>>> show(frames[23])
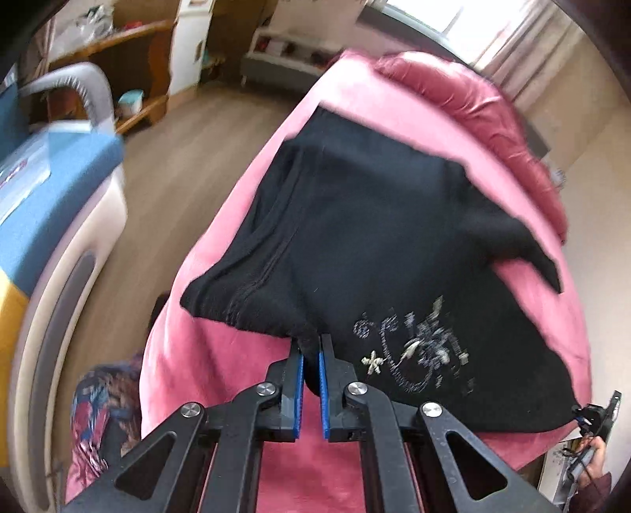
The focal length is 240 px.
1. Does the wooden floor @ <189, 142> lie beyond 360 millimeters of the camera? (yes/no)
yes
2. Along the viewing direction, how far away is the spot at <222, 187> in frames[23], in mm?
766
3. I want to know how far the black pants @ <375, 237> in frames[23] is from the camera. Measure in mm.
200
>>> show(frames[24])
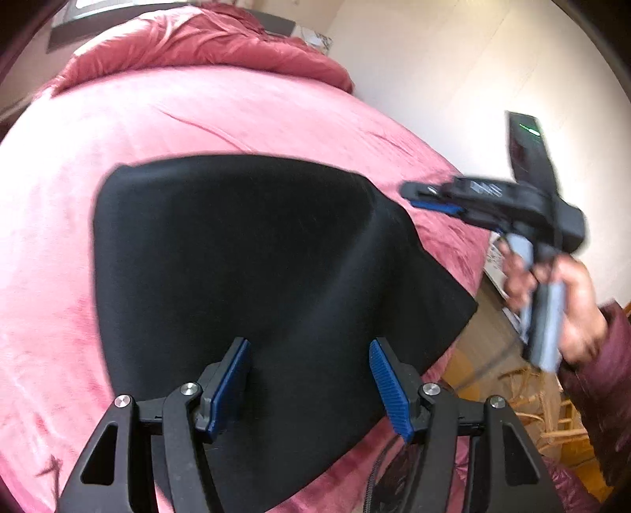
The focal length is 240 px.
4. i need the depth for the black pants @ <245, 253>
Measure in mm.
154
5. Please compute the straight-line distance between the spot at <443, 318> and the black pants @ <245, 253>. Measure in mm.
183
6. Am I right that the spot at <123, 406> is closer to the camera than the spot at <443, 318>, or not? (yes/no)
yes
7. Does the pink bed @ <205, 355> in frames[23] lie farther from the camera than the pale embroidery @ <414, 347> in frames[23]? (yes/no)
no
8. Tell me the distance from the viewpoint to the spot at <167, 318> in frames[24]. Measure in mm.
119
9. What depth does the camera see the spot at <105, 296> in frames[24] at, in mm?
107
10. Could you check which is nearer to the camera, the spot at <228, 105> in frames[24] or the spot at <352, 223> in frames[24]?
spot at <352, 223> in frames[24]
